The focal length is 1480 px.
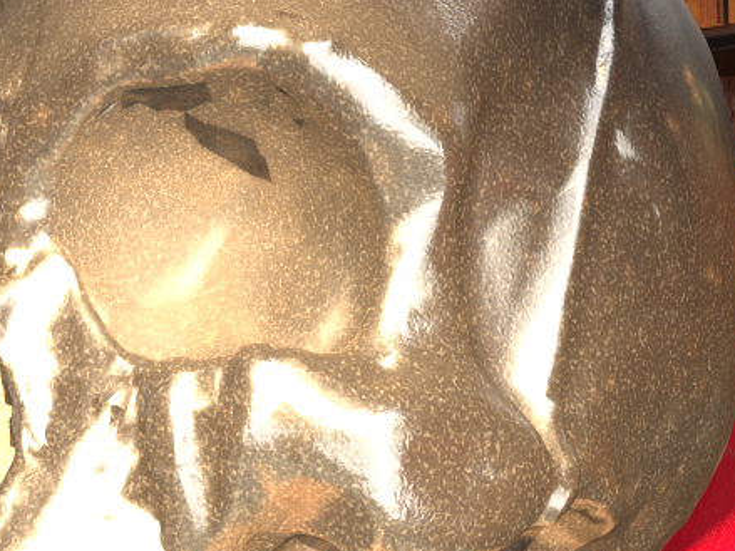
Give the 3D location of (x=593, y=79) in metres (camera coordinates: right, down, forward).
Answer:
(0.03, -0.03, 0.22)

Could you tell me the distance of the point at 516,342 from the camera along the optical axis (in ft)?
0.68

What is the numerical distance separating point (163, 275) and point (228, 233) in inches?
0.4

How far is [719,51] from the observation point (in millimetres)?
2480

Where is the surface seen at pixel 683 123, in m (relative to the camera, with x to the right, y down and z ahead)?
(0.05, -0.02, 0.23)

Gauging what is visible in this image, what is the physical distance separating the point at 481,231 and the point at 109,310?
0.05 meters

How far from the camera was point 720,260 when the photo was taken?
24 centimetres

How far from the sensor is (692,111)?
233 millimetres

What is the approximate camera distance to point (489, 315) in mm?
204

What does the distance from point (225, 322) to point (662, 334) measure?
7 centimetres

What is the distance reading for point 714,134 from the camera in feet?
0.78

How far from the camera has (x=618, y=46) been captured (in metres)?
0.22

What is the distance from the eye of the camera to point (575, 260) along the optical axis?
210mm

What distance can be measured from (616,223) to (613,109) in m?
0.02

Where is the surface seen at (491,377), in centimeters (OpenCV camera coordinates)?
(2, 1, 20)

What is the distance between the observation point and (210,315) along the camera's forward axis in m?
0.20
